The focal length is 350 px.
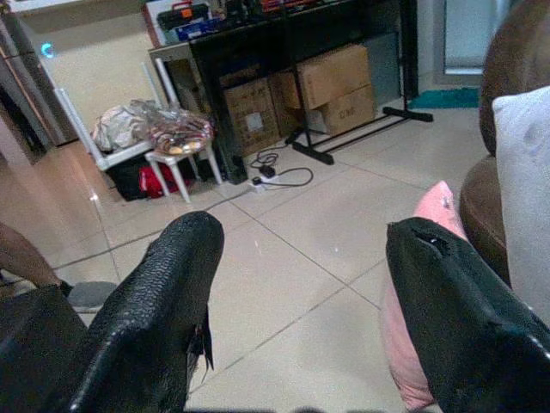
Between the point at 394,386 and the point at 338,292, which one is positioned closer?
the point at 394,386

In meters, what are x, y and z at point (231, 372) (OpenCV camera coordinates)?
(-0.118, 0.403, 0.845)

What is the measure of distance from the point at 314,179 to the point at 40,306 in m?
1.119

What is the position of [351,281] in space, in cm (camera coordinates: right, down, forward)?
(20.4, 21.7, 100.2)

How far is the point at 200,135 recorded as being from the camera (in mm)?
1557

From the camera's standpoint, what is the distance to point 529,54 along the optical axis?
0.605m

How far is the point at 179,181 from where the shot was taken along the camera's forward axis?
62.45 inches

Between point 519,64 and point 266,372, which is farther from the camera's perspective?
point 266,372

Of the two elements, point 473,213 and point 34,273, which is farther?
point 34,273

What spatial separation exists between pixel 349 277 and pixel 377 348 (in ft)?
0.790

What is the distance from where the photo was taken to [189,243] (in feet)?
0.256

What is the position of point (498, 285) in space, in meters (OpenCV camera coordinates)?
(0.041, 0.015, 0.065)

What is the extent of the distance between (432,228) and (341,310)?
0.891 meters

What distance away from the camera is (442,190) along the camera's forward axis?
2.234ft

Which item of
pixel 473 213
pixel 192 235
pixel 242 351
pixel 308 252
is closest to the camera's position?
pixel 192 235

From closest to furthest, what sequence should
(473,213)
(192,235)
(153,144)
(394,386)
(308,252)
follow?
(192,235) < (473,213) < (394,386) < (308,252) < (153,144)

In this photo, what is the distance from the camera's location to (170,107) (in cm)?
153.0

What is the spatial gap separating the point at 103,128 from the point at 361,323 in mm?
1536

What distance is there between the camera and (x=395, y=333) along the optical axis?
2.255ft

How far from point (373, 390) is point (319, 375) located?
4.78 inches

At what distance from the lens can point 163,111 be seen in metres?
1.504

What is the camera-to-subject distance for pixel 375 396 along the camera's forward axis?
0.722 meters

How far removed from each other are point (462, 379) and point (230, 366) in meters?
0.884
